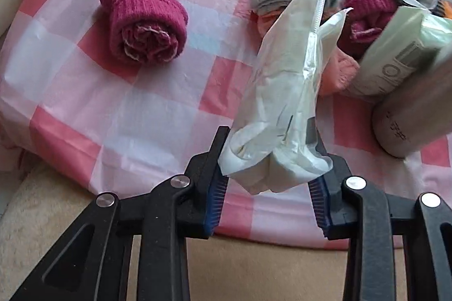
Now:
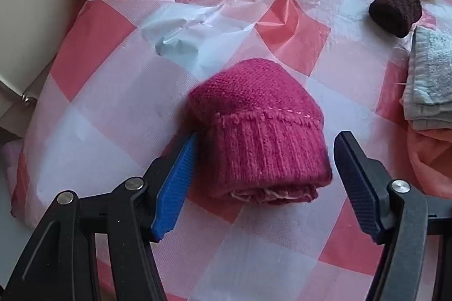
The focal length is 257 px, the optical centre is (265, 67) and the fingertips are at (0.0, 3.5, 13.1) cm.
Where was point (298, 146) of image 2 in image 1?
[155, 4]
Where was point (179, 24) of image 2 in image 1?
out of view
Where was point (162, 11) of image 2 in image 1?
out of view
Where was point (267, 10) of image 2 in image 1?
out of view
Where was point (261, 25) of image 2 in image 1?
out of view
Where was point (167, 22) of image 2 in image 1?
out of view
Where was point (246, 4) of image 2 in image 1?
out of view
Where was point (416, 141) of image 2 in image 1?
[263, 23]
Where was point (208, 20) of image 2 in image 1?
out of view
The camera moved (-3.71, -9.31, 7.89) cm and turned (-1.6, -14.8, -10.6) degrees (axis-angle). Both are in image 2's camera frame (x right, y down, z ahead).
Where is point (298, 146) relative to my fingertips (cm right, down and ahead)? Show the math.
Same point in image 1: (155, 4)
Lens distortion: too large to triangulate
Depth ~ 10.3 cm
Right of the camera = (x - centre x) * depth / focal length = (298 - 265) * 10.3 / 257 = 1.3 cm
Down from the camera = (y - centre y) * depth / focal length = (146 - 67) * 10.3 / 257 = 3.2 cm
Offset = (right, down, depth) - fingertips = (1.3, 3.2, 10.3) - (0.0, 3.5, 13.1) = (1.3, -0.3, -2.8) cm
Would the fingertips close on that exact spot? maybe
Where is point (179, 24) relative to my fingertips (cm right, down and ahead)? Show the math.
Same point in image 1: out of view, so can't triangulate
Depth ~ 14.1 cm
Right of the camera ~ -5.0 cm
Down from the camera ~ -2.5 cm
Offset = (right, down, depth) - fingertips = (-5.0, -2.5, 14.1) - (0.0, 3.5, 13.1) = (-5.0, -6.0, 1.0) cm
Would the fingertips close on that exact spot? no
